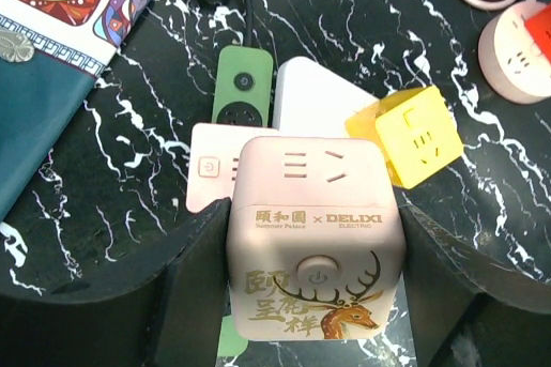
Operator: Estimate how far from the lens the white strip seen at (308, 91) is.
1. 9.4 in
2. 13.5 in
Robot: 2
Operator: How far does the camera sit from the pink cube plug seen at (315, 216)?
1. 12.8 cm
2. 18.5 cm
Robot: 1
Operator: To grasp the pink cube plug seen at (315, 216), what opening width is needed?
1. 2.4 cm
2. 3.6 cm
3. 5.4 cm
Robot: 3
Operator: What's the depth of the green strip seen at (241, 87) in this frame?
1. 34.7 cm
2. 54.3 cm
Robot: 1
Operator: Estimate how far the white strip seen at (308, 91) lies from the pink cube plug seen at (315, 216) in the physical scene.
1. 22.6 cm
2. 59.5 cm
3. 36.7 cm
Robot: 1
